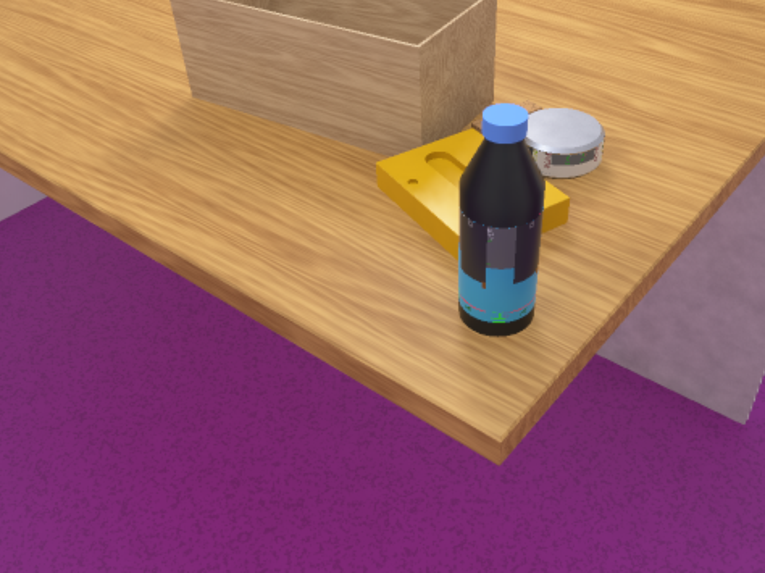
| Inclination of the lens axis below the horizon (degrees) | 41 |
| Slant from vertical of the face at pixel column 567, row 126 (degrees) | 90 |
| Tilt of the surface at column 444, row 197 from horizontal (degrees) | 0 |
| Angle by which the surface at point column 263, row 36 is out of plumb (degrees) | 0 |
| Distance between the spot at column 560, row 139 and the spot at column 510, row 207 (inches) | 10.0 |
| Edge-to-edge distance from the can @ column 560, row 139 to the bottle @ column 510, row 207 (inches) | 6.4 |
